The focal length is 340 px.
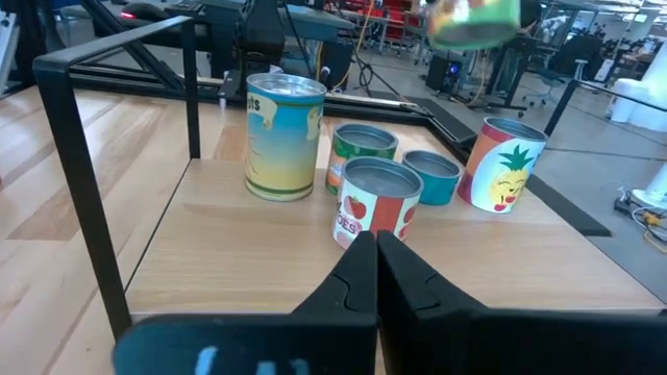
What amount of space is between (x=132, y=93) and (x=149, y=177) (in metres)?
0.319

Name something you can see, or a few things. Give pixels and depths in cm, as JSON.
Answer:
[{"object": "red tomato can", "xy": [376, 206], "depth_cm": 23.6}, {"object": "low teal can", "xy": [431, 176], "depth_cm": 33.2}, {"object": "green can", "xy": [359, 146], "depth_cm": 30.0}, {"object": "pineapple can", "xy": [504, 165], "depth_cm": 32.5}]

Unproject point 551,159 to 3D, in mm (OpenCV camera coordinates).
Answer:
(1863, -260, 2932)

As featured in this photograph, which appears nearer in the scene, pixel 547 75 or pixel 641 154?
pixel 641 154

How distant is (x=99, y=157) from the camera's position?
406 millimetres

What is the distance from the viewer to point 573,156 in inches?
120.92

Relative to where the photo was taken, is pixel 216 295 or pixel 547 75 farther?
pixel 547 75

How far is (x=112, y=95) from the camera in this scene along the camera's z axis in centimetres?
59.9

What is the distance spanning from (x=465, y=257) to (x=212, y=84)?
59.4 centimetres

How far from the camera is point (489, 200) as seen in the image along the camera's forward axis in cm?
34.5

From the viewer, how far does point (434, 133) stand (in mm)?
669

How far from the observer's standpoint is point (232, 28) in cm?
96.6

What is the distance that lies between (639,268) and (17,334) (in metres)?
2.356

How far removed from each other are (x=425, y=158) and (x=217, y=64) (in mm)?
874

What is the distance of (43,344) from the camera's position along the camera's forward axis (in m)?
0.218

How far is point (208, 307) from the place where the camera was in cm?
20.4

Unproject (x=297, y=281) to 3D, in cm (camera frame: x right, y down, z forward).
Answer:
(-2.8, 6.3, 23.1)

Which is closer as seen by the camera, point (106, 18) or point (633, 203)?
point (106, 18)
